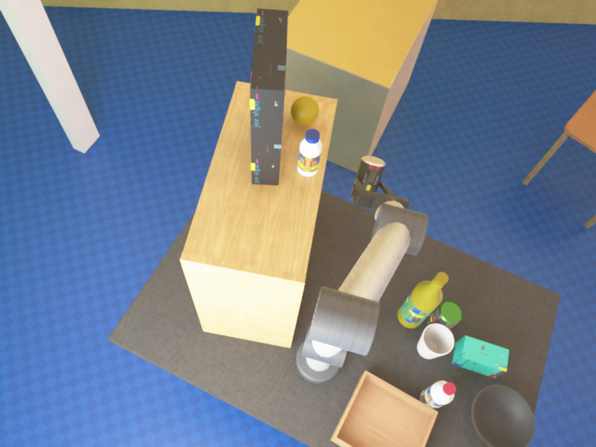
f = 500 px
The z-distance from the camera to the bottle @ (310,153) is 1.04m.
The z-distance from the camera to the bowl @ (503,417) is 1.37m.
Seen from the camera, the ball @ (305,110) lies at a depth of 1.13m.
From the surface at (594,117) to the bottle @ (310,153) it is 1.95m.
